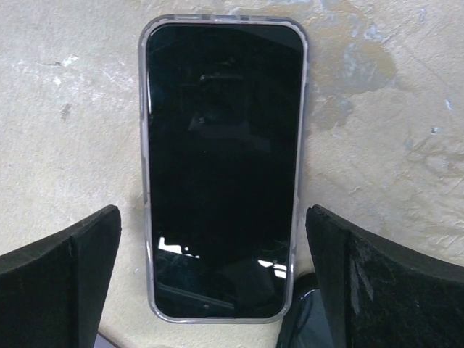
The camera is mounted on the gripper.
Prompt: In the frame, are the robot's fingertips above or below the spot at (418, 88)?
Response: Below.

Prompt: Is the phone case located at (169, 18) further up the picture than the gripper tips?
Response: Yes.

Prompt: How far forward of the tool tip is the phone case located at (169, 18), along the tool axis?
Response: 2.5 inches.

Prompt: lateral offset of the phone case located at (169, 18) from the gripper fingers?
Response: 0.8 inches left.

